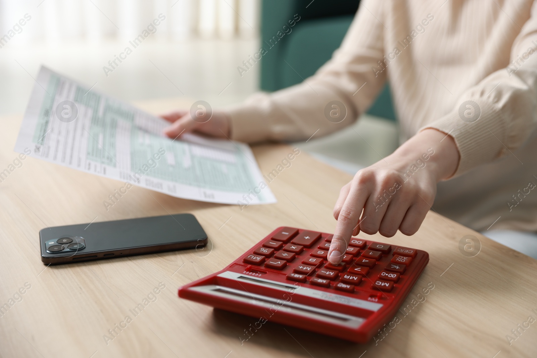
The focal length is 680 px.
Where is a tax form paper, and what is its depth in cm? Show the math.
Pixel: (135, 146)
Edges: (27, 110), (274, 198)
Span in pixels = sqrt((274 - 27)**2 + (198 - 110)**2) = 262 px
Actual span ~ 27.2 cm
Depth = focal length * actual span / span in pixels = 680 * 27.2 / 262 = 70.6 cm
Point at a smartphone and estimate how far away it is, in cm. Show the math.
Pixel: (119, 238)
Edges: (41, 246), (203, 231)
Span in pixels = sqrt((203 - 41)**2 + (246 - 231)**2) = 163 px
Actual span ~ 13.9 cm
Depth = focal length * actual span / span in pixels = 680 * 13.9 / 163 = 58.0 cm
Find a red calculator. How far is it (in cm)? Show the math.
Pixel: (314, 283)
Edges: (179, 289), (417, 278)
Span in pixels = sqrt((417 - 179)**2 + (289 - 278)**2) = 238 px
Actual span ~ 17.6 cm
Depth = focal length * actual span / span in pixels = 680 * 17.6 / 238 = 50.3 cm
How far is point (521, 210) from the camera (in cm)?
73.5
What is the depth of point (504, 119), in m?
0.661
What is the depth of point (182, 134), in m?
0.818
